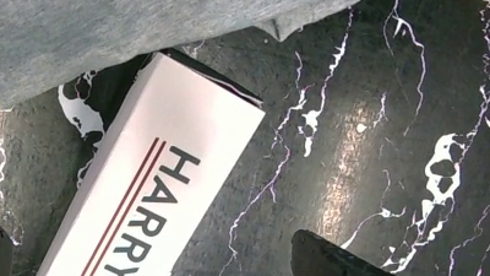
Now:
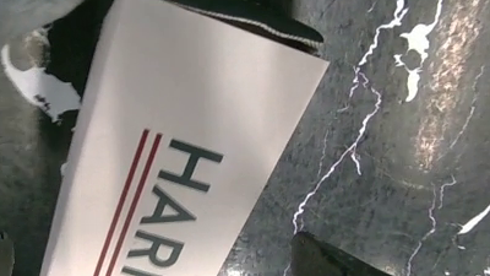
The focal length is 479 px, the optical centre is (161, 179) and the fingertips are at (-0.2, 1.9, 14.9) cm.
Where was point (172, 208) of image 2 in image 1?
[163, 192]
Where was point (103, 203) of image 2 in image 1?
[120, 183]
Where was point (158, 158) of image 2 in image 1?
[161, 157]
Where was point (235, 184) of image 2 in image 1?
[205, 181]
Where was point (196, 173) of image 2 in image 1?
[183, 170]
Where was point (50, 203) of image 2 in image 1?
[63, 196]
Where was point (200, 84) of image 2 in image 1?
[193, 114]
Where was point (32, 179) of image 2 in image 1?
[54, 177]
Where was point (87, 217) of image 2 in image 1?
[107, 192]
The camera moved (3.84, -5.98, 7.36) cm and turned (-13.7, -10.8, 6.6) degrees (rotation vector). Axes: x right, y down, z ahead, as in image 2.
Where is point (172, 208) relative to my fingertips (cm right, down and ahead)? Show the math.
Match in image 1: (163, 192)
Lens distortion: small
Corrected for the turn = (163, 192) rotated by (13.7, 10.8, -6.6) degrees = (251, 69)
Parallax in y = 69 - 208 = -139 px
Pixels from centre = 69 - 179 = -110 px
Depth = (focal length * move down - pixels from centre * move ahead) / parallax = (479 * (-5.98) - (-110) * 7.36) / (-139) = (-2864.42 - (-809.6)) / (-139) = -2054.82 / (-139) = 14.8 cm
Right of the camera = (x - centre x) * depth / focal length = (172 - 161) * 14.8 / 479 = 0.3 cm
Down from the camera = (y - centre y) * depth / focal length = (208 - 179) * 14.8 / 479 = 0.9 cm
Offset = (right, down, depth) - fingertips = (0.3, 0.9, 14.8) - (-0.2, 1.9, 14.9) = (0.5, -1.0, -0.1) cm
Between the fingers? maybe
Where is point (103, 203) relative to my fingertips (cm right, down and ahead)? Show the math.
Match in image 1: (120, 183)
Lens distortion: small
Corrected for the turn = (120, 183) rotated by (13.7, 10.8, -6.6) degrees = (205, 66)
Parallax in y = 66 - 203 = -137 px
Pixels from centre = 66 - 179 = -113 px
Depth = (focal length * move down - pixels from centre * move ahead) / parallax = (479 * (-5.98) - (-113) * 7.36) / (-137) = (-2864.42 - (-831.68)) / (-137) = -2032.74 / (-137) = 14.8 cm
Right of the camera = (x - centre x) * depth / focal length = (103 - 161) * 14.8 / 479 = -1.8 cm
Down from the camera = (y - centre y) * depth / focal length = (203 - 179) * 14.8 / 479 = 0.7 cm
Offset = (right, down, depth) - fingertips = (-1.8, 0.7, 14.8) - (-0.2, 1.9, 14.9) = (-1.6, -1.2, -0.1) cm
Between the fingers? maybe
